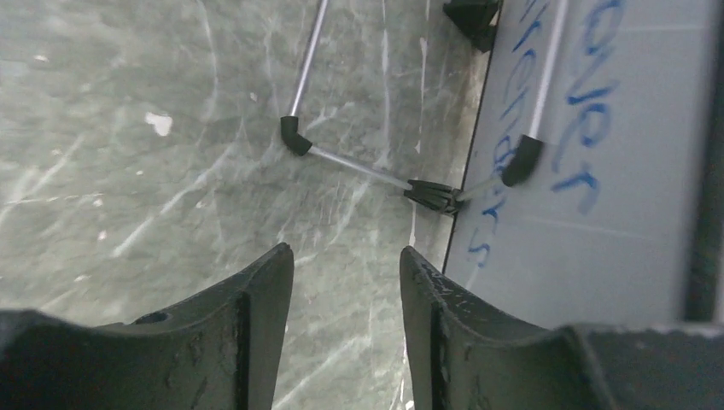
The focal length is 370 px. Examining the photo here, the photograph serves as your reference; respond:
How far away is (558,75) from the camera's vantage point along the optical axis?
0.15 metres

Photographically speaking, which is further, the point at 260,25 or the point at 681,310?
the point at 260,25

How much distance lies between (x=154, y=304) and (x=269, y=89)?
0.444ft

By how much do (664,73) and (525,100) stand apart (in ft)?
0.26

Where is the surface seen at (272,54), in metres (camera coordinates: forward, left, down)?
(0.224, 0.054, -0.093)

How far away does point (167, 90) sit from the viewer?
7.52 inches

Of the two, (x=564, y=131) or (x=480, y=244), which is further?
(x=480, y=244)

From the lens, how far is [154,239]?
18.7cm

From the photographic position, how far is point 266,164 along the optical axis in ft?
0.73

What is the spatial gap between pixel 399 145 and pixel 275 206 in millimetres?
109

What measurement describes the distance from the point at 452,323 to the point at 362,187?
0.19 meters

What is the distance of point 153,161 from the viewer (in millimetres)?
187

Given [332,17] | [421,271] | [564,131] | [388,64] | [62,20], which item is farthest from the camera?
[388,64]

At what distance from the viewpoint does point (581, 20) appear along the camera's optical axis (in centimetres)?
14.7

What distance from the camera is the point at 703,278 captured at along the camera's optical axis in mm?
80

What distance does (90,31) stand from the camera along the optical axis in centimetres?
17.2

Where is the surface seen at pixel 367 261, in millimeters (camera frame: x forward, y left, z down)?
(262, -5, 39)

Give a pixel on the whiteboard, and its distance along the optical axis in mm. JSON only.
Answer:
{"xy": [623, 230], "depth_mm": 104}
